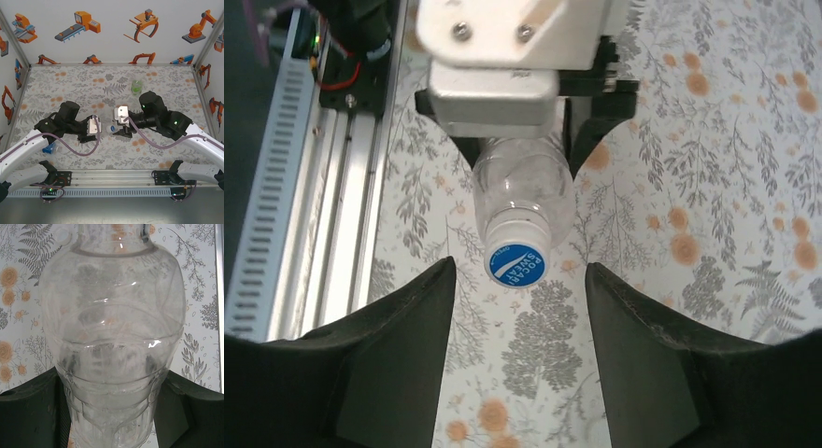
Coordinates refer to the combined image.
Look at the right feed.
The left/right gap between the gripper fingers and the white cap at (516, 262) measures 0.2 cm to the left.
Along where the gripper points, the separation between its tips and the white cap at (516, 262) is 1.0 cm.
